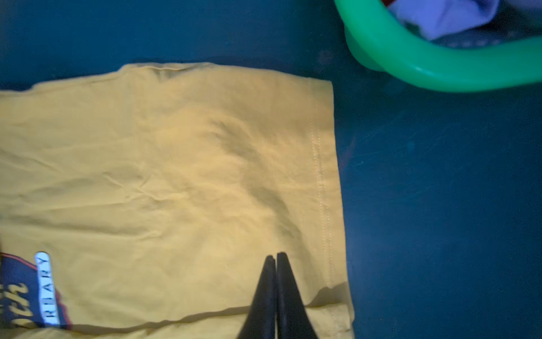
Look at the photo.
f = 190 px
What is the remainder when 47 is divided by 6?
The remainder is 5.
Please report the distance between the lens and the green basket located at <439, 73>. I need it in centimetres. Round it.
9
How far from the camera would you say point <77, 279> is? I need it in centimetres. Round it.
21
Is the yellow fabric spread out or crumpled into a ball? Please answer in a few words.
Spread out, mostly flat
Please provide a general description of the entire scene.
A yellow garment with a dark printed design near the lower left lies spread on a dark blue surface. The green rim of a container holding fabric is partly visible at the upper right. The dark tips of a gripper extend into view from the bottom edge.
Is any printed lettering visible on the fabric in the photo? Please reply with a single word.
Yes
